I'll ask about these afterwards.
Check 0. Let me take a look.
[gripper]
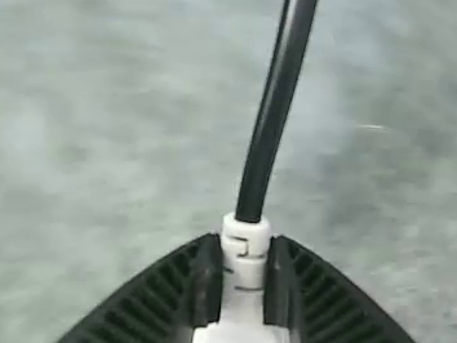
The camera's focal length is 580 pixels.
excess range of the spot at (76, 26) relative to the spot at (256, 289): 38 mm
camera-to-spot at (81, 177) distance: 180 mm
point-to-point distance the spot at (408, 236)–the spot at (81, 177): 103 mm
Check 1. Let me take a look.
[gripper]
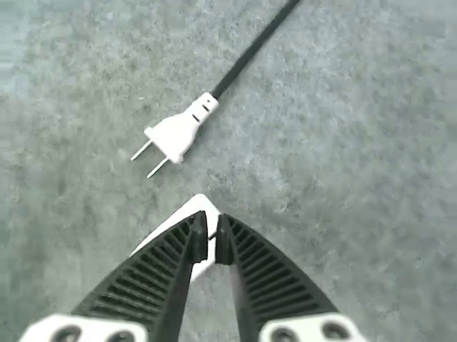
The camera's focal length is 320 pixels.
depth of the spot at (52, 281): 172 mm
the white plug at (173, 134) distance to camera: 174 mm
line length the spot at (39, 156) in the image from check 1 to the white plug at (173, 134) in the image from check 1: 75 mm
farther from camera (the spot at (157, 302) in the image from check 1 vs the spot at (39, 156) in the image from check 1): The spot at (39, 156) in the image from check 1
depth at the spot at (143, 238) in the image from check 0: 187 mm
